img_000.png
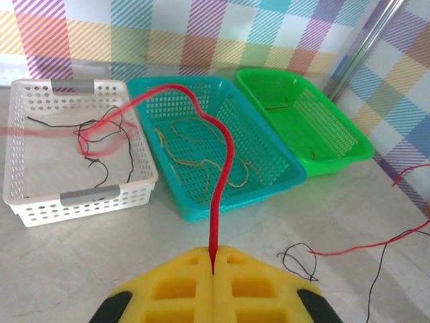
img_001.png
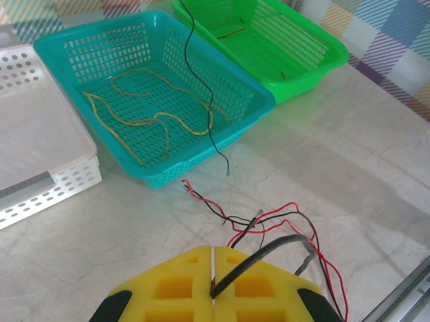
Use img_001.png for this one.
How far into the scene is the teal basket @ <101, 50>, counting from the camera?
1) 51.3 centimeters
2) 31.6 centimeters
1
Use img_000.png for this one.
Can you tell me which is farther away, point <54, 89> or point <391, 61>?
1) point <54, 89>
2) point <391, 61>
2
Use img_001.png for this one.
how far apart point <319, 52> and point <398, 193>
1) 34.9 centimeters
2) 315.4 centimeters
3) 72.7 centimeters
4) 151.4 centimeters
1
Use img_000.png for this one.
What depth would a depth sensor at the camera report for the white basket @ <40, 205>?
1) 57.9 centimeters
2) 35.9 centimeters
2
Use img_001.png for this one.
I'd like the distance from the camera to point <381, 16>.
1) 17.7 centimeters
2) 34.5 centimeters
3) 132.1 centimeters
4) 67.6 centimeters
4
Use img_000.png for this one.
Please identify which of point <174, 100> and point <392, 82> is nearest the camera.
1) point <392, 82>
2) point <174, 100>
2
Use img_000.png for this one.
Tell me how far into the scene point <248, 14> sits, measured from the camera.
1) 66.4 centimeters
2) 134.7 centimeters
1
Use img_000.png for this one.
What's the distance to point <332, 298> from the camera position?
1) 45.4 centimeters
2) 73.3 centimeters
1
